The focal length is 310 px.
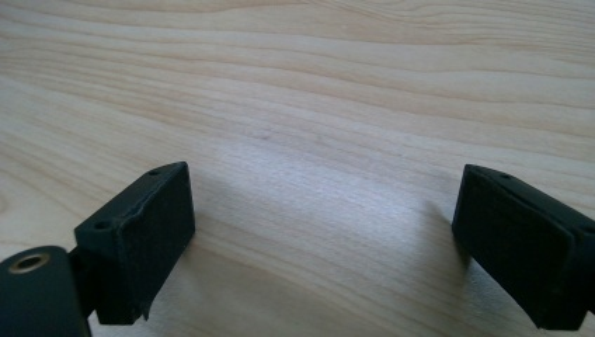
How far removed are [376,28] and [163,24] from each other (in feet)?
0.323

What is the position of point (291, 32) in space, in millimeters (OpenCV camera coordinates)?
(-2, -62, 138)

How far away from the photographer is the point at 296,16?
0.143 m

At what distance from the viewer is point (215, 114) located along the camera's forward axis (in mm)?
118

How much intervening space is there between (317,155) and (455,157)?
0.050 meters

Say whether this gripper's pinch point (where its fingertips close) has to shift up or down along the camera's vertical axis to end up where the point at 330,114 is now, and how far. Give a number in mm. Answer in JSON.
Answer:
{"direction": "up", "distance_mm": 30}

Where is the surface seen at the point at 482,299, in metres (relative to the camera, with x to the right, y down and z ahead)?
(0.055, 0.039, 0.090)

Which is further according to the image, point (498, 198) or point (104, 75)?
point (104, 75)

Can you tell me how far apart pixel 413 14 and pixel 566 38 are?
0.069m

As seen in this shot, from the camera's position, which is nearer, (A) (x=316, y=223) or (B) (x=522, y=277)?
(B) (x=522, y=277)

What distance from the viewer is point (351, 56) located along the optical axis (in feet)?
0.432

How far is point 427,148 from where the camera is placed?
112 mm

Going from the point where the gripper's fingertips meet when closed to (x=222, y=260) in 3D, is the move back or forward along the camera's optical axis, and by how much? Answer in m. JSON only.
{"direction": "back", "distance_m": 0.018}

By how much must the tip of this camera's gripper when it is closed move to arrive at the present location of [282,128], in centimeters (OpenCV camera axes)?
(-1.4, -2.4, 0.3)

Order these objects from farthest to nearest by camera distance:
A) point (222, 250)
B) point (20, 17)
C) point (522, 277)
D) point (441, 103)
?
point (20, 17) > point (441, 103) > point (222, 250) > point (522, 277)

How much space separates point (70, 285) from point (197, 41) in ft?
0.375

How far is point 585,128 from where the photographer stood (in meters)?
0.117

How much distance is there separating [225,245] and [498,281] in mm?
76

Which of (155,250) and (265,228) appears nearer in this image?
(155,250)

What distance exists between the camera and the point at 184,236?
88 mm

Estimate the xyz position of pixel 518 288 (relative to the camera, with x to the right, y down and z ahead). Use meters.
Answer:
(0.050, 0.027, 0.068)

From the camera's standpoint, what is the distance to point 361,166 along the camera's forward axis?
0.357 feet

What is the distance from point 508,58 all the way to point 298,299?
13.4 cm

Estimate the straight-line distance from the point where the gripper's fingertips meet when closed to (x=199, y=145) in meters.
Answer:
0.048

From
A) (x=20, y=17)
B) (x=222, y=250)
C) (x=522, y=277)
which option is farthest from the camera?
(x=20, y=17)

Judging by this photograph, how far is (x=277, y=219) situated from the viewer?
10.0cm

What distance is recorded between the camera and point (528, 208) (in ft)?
0.214
